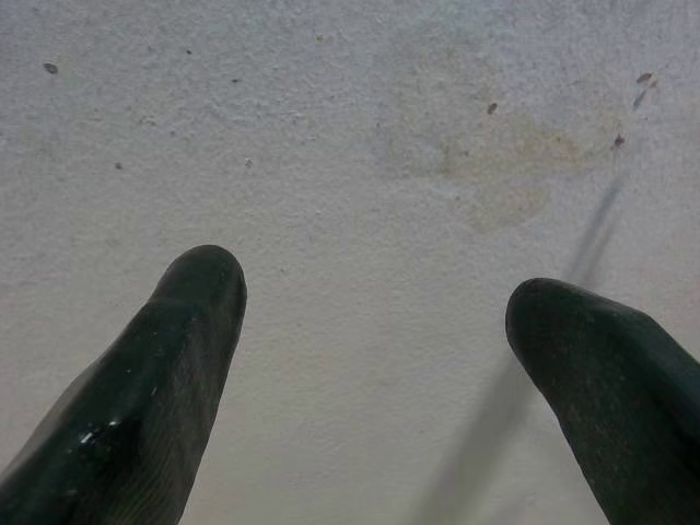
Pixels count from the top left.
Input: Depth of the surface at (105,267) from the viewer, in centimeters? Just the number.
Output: 17.1
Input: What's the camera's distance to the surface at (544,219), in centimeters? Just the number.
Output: 20.4
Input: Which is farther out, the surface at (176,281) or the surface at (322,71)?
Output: surface at (322,71)
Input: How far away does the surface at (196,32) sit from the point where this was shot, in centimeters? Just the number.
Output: 13.3
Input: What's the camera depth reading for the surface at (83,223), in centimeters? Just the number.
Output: 15.9
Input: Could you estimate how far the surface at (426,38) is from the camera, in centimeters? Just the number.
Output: 14.9
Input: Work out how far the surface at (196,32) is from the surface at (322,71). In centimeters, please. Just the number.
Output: 4.0
